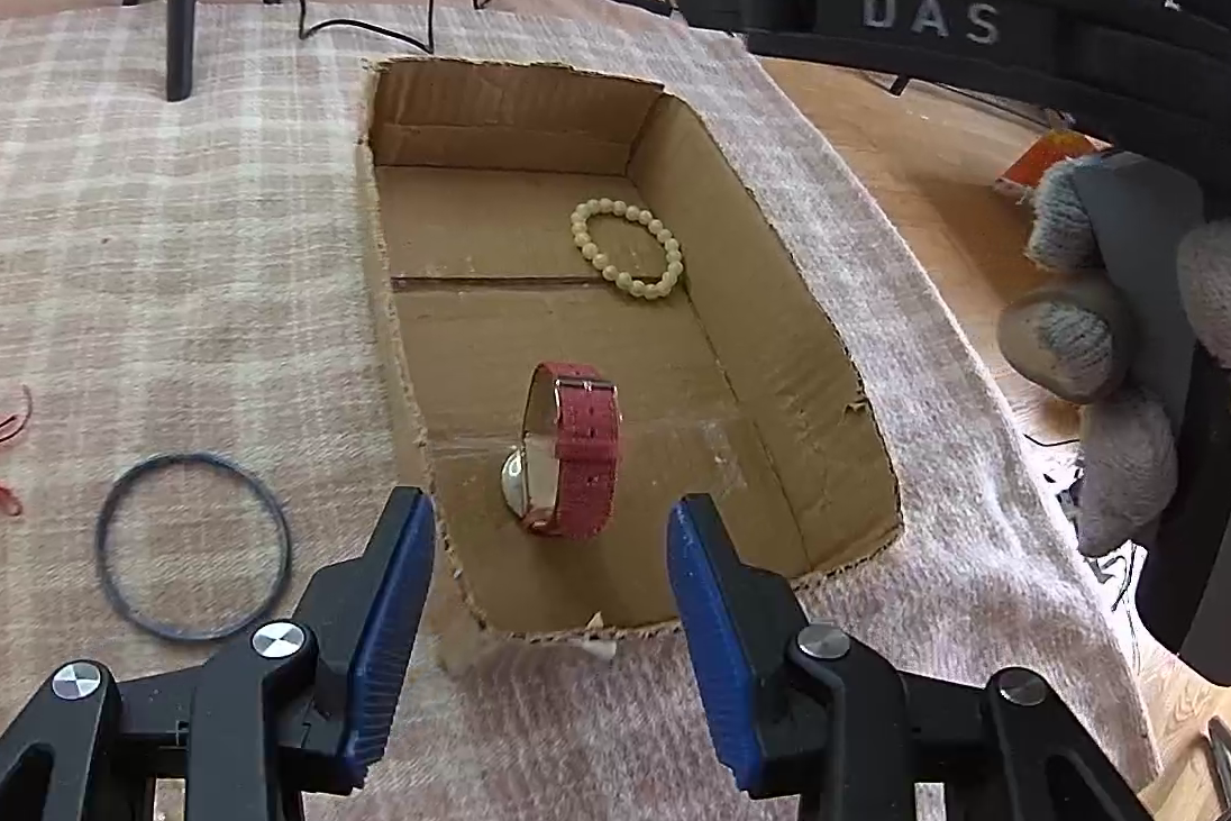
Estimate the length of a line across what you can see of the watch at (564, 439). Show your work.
Physical span: about 5.5 cm
Endpoints: (551, 537), (575, 365)
Apparent span = sqrt((575 - 551)^2 + (537 - 365)^2) = 174 px
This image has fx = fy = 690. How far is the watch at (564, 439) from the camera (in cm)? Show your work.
Distance from the camera = focal length * physical span / apparent span = 690 * 5.5 / 174 = 21.8 cm
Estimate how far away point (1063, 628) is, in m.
0.274
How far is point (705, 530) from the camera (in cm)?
10.1
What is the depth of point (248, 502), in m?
0.223
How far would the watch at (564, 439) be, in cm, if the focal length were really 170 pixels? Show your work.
Distance from the camera = focal length * physical span / apparent span = 170 * 5.5 / 174 = 5.4 cm
